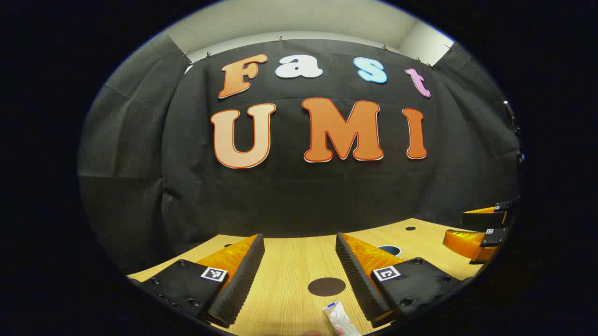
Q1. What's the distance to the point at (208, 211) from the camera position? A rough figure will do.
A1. It's roughly 637mm from the lens.

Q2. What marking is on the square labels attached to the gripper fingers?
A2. Each label has a black-and-white square pattern, like a printed tracking marker.

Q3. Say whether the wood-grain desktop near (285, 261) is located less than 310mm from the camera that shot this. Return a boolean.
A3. False

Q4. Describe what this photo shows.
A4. A fisheye view looks across a light wooden table toward a black cloth backdrop with colourful letters on it. Two gripper fingers, black and orange, reach in from the bottom, with a small pale packet-like item between them. Part of another orange and black device can be seen at the right edge.

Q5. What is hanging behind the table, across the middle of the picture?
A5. A black cloth backdrop

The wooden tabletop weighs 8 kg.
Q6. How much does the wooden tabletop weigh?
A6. 8 kg

